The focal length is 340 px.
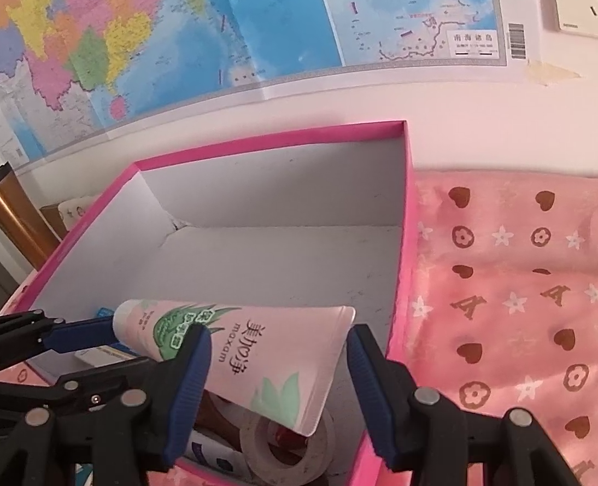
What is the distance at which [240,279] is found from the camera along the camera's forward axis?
1.022 ft

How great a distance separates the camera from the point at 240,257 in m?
0.333

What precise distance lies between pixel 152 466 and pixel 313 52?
0.279 m

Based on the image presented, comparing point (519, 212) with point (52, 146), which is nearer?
point (519, 212)

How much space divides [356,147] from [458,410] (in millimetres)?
214

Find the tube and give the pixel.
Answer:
(245, 347)

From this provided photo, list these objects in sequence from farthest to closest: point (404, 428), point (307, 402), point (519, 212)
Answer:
point (519, 212), point (307, 402), point (404, 428)

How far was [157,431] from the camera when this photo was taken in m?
0.064

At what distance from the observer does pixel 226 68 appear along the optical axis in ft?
0.898

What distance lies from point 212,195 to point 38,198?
21.87 inches

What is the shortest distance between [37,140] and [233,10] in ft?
1.526

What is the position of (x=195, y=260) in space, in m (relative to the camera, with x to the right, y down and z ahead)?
(-0.110, 0.019, 0.349)

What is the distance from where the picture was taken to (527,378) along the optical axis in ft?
0.551

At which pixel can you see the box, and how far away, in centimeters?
[404, 244], 14.7 centimeters

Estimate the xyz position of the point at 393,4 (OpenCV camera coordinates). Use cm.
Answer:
(7.2, -17.4, 19.4)

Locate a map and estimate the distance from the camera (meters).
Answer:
[201, 4], 0.231 meters

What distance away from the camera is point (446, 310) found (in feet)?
0.770

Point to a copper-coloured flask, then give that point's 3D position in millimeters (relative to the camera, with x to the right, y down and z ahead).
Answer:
[17,210], at (-433, -52, 383)

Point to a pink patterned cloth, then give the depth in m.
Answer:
(551, 342), 0.182 m

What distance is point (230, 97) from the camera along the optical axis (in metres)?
0.295

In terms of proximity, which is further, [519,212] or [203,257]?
[203,257]

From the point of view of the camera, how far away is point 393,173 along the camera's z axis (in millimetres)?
255

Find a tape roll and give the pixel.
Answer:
(289, 445)
